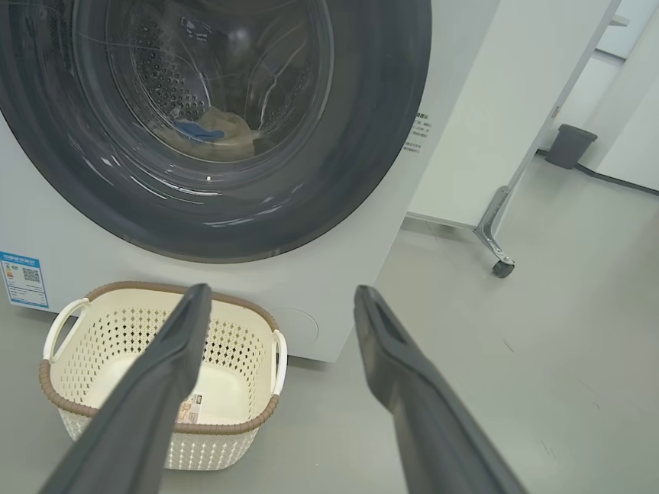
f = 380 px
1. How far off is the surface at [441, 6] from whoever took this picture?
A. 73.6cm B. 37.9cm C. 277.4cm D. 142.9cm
B. 37.9cm
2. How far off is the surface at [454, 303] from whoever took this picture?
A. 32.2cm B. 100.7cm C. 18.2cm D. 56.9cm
B. 100.7cm
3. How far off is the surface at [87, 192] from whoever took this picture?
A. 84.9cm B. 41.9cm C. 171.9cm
B. 41.9cm
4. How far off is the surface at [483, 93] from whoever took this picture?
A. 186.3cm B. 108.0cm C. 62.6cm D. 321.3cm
B. 108.0cm
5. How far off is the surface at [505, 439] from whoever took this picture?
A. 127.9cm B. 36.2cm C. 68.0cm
C. 68.0cm
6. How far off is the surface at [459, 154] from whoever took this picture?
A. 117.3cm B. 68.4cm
A. 117.3cm
